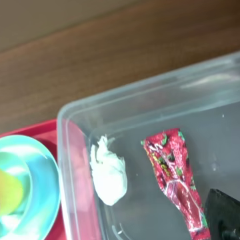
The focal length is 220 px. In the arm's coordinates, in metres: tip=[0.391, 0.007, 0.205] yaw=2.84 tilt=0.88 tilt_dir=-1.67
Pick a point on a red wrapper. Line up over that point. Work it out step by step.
Red wrapper: at (178, 180)
Where the gripper would land: (139, 211)
Error right in the image ≈ 0.052 m
Error up in the image ≈ 0.036 m
Image right, in the arm's axes = (cos(yaw), sin(yaw)) = (cos(2.84), sin(2.84)) = (-0.955, 0.297)
Image up, in the arm's axes = (-sin(yaw), cos(yaw)) = (-0.297, -0.955)
Move = error right × image right + error up × image up = 0.052 × (-0.955, 0.297) + 0.036 × (-0.297, -0.955) = (-0.060, -0.019) m
Target = tip + move = (0.391, 0.007) + (-0.060, -0.019) = (0.331, -0.012) m
Length of the move = √((-0.060)² + (-0.019)²) = 0.063 m
Already lined up (within 0.02 m)? 0.063 ≥ 0.02, so no
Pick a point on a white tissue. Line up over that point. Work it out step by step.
White tissue: at (109, 175)
Where the gripper would land: (139, 211)
Error right in the image ≈ -0.033 m
Error up in the image ≈ 0.042 m
Image right, in the arm's axes = (cos(yaw), sin(yaw)) = (cos(2.84), sin(2.84)) = (-0.955, 0.297)
Image up, in the arm's axes = (-sin(yaw), cos(yaw)) = (-0.297, -0.955)
Move = error right × image right + error up × image up = -0.033 × (-0.955, 0.297) + 0.042 × (-0.297, -0.955) = (0.019, -0.050) m
Target = tip + move = (0.391, 0.007) + (0.019, -0.050) = (0.410, -0.043) m
Length of the move = √(0.019² + (-0.050)²) = 0.053 m
Already lined up (within 0.02 m)? 0.053 ≥ 0.02, so no
